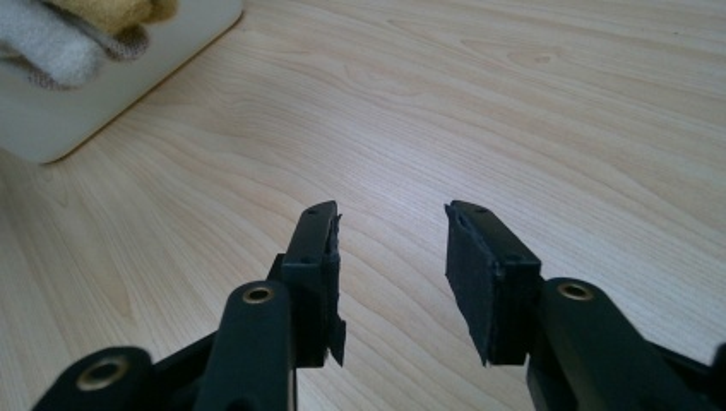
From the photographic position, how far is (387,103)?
0.875 ft

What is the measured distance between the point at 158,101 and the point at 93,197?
108 millimetres

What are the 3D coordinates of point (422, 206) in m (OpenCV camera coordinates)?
(0.034, 0.001, 0.214)

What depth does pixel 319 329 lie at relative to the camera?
0.075m

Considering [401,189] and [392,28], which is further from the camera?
[392,28]

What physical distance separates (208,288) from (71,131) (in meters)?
0.228

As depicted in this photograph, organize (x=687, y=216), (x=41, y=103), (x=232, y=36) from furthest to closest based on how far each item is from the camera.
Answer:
(x=232, y=36), (x=41, y=103), (x=687, y=216)

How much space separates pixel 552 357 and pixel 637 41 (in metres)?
0.264

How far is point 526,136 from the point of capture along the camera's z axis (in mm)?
223

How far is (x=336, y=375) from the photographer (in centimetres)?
17.5

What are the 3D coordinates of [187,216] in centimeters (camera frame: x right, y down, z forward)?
(-12.1, 0.8, 25.7)

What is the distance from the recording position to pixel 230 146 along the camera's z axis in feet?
0.940

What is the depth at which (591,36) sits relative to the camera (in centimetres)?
25.4

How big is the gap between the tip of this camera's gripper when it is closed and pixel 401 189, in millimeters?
113

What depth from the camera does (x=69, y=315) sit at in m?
0.237

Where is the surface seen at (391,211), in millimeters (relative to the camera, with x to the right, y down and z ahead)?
(17, 4, 217)

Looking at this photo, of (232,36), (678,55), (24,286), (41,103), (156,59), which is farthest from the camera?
(232,36)

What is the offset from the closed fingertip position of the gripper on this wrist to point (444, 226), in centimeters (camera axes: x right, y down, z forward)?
(3.6, 0.5, 9.1)

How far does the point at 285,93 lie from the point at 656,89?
254mm

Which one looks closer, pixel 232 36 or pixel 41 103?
pixel 41 103

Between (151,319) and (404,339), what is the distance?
151 millimetres

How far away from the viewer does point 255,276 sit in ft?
0.709

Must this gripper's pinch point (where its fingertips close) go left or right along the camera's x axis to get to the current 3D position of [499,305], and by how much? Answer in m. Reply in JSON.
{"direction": "right", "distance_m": 0.018}

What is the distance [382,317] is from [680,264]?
13.7 cm

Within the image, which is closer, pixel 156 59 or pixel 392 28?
pixel 392 28

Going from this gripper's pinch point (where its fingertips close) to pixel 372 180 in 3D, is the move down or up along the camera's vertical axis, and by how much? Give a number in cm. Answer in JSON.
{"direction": "up", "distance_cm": 2.2}

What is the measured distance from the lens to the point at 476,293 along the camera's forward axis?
83 mm
